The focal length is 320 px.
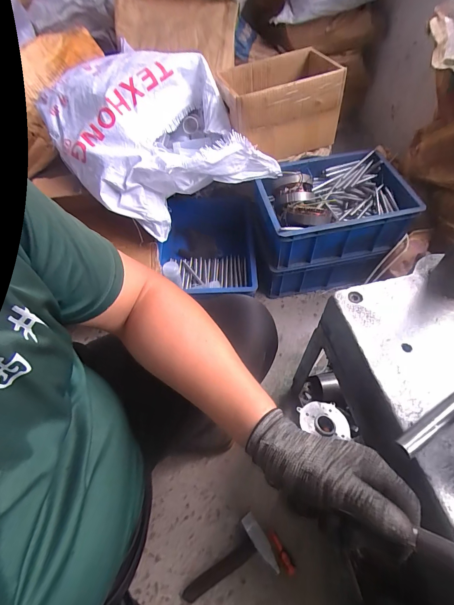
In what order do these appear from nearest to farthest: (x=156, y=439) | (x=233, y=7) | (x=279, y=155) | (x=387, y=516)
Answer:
(x=387, y=516), (x=156, y=439), (x=279, y=155), (x=233, y=7)

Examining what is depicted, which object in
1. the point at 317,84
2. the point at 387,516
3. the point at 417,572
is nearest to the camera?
the point at 387,516

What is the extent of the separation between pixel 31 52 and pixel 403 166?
4.743 ft

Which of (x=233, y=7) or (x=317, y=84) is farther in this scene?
(x=233, y=7)

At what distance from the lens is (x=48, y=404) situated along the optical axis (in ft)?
0.938

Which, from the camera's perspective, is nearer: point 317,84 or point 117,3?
point 317,84

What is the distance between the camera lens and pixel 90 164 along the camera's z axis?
0.858 meters

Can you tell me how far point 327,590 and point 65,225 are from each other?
32.03 inches

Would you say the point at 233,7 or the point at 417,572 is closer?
the point at 417,572

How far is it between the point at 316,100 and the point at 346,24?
0.695 meters

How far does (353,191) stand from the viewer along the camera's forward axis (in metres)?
0.967

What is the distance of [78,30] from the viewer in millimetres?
1306

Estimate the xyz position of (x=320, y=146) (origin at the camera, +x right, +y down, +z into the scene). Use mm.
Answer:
(290, -485, 997)

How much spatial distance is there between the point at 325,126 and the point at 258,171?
248 mm

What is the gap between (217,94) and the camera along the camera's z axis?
0.884m

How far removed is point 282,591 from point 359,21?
5.943ft

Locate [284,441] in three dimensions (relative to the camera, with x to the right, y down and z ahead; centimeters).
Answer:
(5.4, 13.2, 30.5)

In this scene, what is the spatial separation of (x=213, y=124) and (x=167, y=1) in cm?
73.1

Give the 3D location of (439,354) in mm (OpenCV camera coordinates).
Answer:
(298, 73, 448)

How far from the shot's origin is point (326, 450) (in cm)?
28.8

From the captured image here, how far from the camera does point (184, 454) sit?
2.602 ft

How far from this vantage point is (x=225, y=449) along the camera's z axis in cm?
78.9

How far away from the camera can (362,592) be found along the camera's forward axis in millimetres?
618
